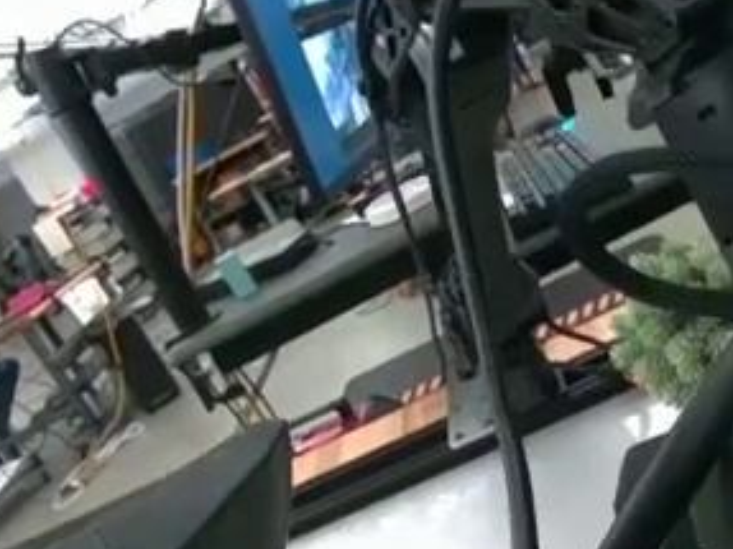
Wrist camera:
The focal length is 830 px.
Determine whether point (x=169, y=312) is positioned at a distance of less than 20 inches from the camera.
A: No
B: Yes
A
From the camera's point of view, which is nearer: point (x=366, y=478) or point (x=146, y=246)?
A: point (x=366, y=478)
B: point (x=146, y=246)
A
Say how far point (x=581, y=519) is from point (x=409, y=269).
A: 5.3 inches
B: 10.3 inches
C: 19.8 inches
D: 2.8 inches
C
Give me the depth of point (x=581, y=519).
A: 15.1 inches
B: 10.1 inches
C: 22.6 inches
D: 6.8 inches
C
Order point (x=195, y=427) and point (x=409, y=269) by distance to the camera: which is closest?
A: point (x=409, y=269)
B: point (x=195, y=427)
A
How far from the camera would you say point (x=729, y=208) is?
A: 9.5 inches
B: 13.6 inches
C: 6.7 inches
D: 4.7 inches
A
Using depth, how far is point (x=195, y=427) from point (x=169, y=312)?
A: 114.7 inches
B: 251.3 inches
A
How long would a straight line from point (x=729, y=208) to point (x=146, y=246) be?
A: 34.2 inches
B: 48.4 inches
C: 68.5 inches
D: 24.2 inches
A
